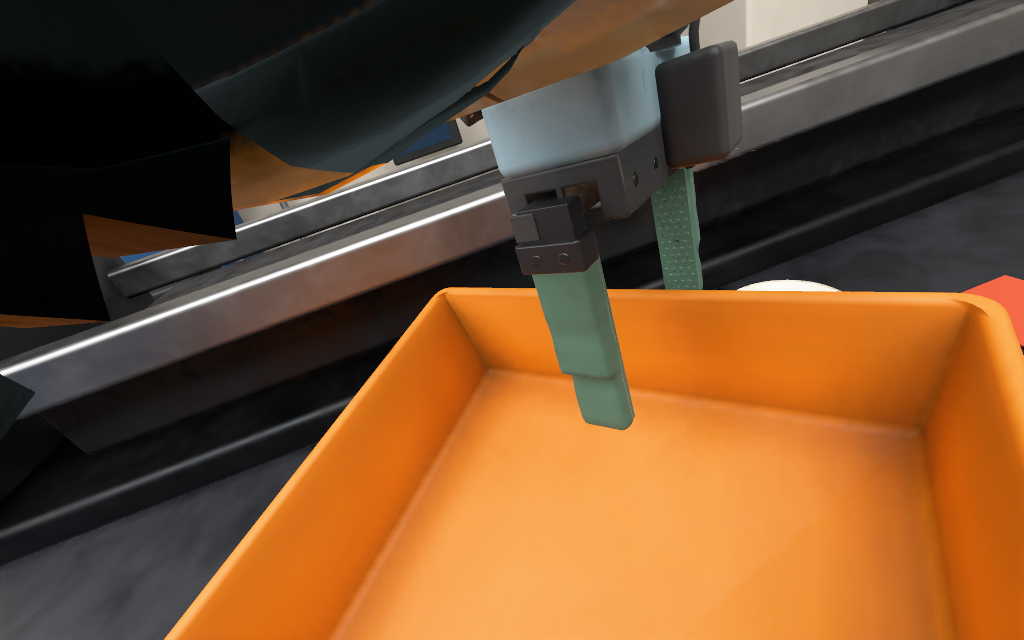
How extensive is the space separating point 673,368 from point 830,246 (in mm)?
376

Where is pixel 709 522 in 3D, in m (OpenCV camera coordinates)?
(0.096, 0.099, 0.204)

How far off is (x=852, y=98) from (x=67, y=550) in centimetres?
89.9

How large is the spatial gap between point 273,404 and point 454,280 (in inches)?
9.39

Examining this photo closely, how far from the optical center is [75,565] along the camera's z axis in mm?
392

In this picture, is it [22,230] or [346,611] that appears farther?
[346,611]

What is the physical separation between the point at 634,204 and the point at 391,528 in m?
0.238

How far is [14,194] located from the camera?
1.9cm

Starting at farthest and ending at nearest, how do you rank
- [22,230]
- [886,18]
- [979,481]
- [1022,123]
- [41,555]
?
[886,18]
[1022,123]
[41,555]
[979,481]
[22,230]

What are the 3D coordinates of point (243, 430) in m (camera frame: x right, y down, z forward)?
(-0.275, 0.113, 0.429)

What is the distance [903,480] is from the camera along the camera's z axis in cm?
18.8

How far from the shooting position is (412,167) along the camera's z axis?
0.700 metres

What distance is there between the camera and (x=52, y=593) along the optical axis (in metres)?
0.370

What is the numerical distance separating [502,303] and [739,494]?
16.5 cm

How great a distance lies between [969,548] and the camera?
0.141 metres

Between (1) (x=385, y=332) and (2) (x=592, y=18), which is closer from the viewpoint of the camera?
(2) (x=592, y=18)

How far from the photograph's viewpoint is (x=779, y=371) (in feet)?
0.684

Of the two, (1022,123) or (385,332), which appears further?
(1022,123)

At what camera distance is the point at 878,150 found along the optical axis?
1.681 ft

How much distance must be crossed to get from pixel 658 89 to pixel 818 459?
0.621ft

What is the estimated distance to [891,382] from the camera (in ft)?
0.608

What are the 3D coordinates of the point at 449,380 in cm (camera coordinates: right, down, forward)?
(-4.5, 4.3, 29.9)

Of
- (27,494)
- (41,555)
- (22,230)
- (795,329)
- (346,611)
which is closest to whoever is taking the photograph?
(22,230)
